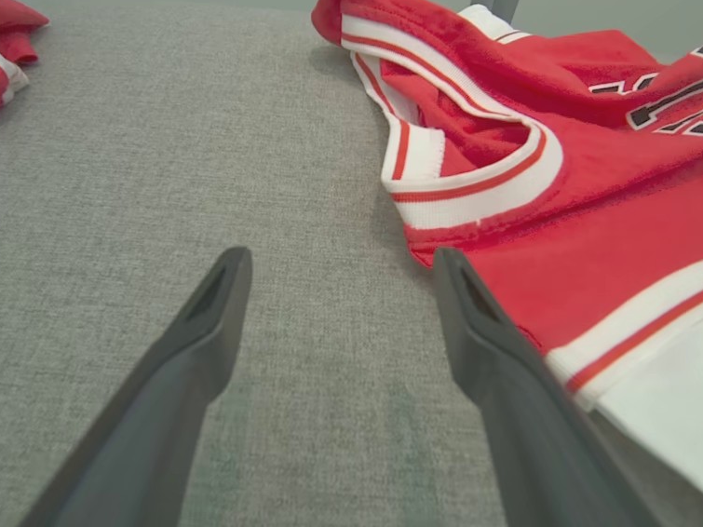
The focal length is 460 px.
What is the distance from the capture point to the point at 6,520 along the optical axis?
104 mm

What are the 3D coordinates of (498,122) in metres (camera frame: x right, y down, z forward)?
(0.062, -0.059, 0.191)

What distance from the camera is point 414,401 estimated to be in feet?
0.439

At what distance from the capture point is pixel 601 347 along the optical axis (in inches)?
5.29

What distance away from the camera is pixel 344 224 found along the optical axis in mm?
170

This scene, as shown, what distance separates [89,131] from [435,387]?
17.4 centimetres

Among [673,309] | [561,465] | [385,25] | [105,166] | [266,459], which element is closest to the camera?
[561,465]

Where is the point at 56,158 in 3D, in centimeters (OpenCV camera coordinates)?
(-12.0, -4.2, 17.5)

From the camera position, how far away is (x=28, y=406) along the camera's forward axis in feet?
0.389

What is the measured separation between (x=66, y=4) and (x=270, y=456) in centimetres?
31.4

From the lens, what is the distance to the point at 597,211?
0.174m

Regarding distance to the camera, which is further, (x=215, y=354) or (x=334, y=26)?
(x=334, y=26)

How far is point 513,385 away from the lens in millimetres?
77

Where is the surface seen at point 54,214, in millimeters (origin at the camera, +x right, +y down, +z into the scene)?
(-108, -18, 158)

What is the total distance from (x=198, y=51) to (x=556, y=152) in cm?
19.3

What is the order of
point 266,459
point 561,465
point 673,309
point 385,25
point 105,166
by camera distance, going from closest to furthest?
1. point 561,465
2. point 266,459
3. point 673,309
4. point 105,166
5. point 385,25

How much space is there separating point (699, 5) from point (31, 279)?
2.811ft

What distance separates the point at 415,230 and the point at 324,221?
0.036 metres

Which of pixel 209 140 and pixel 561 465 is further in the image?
pixel 209 140

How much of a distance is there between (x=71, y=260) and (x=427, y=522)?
0.133m

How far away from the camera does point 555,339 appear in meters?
0.136

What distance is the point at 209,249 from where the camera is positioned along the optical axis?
0.512ft

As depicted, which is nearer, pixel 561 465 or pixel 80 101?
pixel 561 465
